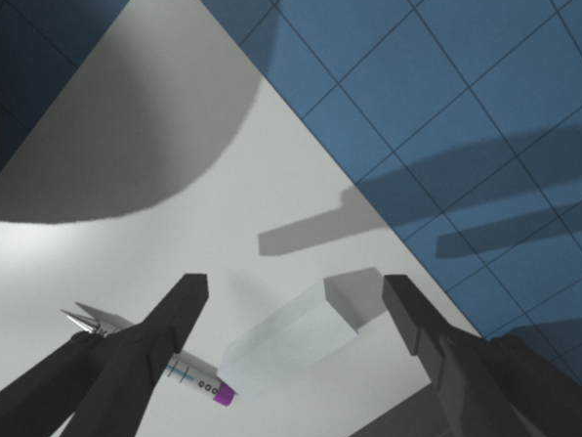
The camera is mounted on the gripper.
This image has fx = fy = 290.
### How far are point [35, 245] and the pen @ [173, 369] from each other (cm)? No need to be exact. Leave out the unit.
9

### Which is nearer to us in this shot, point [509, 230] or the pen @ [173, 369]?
point [509, 230]

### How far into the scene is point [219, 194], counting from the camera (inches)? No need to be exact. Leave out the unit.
5

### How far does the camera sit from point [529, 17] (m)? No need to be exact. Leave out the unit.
0.11

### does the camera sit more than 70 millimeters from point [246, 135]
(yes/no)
Yes.

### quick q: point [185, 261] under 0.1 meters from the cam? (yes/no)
No.

